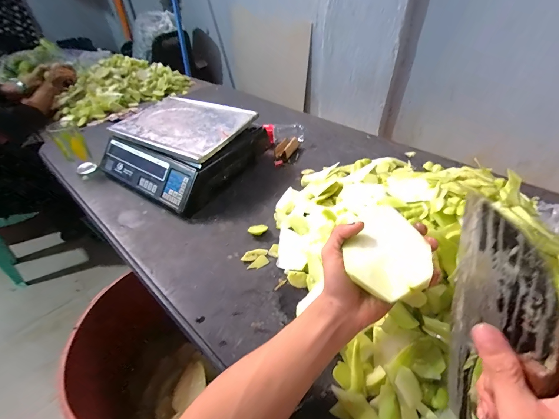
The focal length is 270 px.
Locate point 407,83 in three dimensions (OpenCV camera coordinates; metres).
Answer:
(0.620, -0.613, 1.330)

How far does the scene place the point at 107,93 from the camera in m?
1.179

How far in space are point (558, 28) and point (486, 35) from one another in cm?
22.2

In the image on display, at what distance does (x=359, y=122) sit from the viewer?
4.861ft

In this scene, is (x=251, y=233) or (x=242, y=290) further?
(x=251, y=233)

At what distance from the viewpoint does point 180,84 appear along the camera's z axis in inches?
53.37

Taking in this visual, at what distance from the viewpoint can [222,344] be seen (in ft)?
1.315

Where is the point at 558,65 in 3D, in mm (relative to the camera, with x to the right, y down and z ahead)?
(1078, -556, 1059)

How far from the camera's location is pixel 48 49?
203.9cm

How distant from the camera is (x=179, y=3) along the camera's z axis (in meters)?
2.079

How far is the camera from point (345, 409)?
1.093ft

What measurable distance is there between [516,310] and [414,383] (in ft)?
0.663

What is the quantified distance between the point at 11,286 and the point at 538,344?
1.938m

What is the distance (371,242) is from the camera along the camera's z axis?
311 millimetres

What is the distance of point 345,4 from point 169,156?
114.5 cm

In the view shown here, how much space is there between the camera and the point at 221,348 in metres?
0.399

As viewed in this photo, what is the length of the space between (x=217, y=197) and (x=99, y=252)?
1.307 m

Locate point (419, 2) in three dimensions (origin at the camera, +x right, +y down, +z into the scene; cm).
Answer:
(56.4, -84.0, 110.8)

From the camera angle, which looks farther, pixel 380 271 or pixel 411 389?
pixel 411 389

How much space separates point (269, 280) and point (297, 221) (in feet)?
0.475

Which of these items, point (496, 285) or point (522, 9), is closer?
point (496, 285)

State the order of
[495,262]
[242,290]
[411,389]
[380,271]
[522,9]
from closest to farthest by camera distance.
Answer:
1. [495,262]
2. [380,271]
3. [411,389]
4. [242,290]
5. [522,9]

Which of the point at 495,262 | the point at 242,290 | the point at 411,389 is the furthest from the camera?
the point at 242,290
